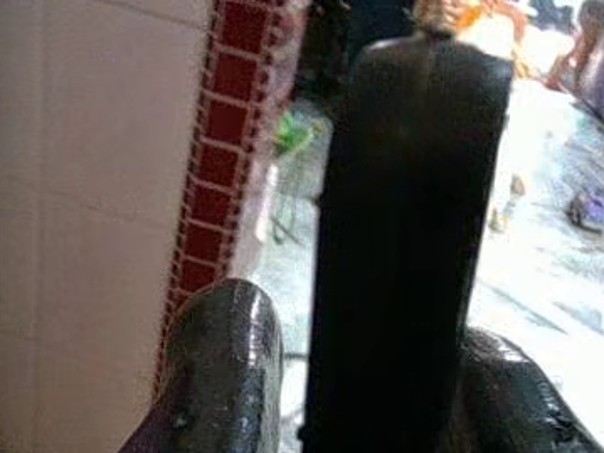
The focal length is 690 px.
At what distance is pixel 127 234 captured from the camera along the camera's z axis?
86.7 cm

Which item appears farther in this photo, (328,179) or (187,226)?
(187,226)

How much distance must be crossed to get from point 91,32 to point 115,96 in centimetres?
7.1

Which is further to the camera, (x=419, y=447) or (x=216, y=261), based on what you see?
(x=216, y=261)

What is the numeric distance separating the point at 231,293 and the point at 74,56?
770 mm

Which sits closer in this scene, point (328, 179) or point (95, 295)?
point (328, 179)

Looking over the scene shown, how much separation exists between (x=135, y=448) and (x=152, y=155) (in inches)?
30.60

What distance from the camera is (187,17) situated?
2.448ft

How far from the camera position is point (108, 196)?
85.2 cm

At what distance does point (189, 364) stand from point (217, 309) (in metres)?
0.01

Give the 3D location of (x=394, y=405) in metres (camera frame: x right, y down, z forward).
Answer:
(0.008, 0.016, 0.059)

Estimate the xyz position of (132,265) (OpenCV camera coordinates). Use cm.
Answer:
(-22.0, 5.1, 88.1)

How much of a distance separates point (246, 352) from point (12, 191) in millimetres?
881

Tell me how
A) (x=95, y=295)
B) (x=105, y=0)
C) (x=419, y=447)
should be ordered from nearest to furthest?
(x=419, y=447) → (x=105, y=0) → (x=95, y=295)

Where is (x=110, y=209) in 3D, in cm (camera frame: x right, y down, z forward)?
(-24.0, -2.0, 85.9)

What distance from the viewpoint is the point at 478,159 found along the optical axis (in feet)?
0.20

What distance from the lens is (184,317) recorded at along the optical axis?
0.09m

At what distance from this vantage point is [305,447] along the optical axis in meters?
0.06

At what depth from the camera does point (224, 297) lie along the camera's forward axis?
0.09 metres

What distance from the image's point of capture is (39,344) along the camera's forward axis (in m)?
0.96

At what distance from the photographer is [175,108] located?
789 millimetres

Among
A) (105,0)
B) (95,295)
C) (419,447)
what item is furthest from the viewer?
(95,295)

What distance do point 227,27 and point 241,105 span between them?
8.0 cm
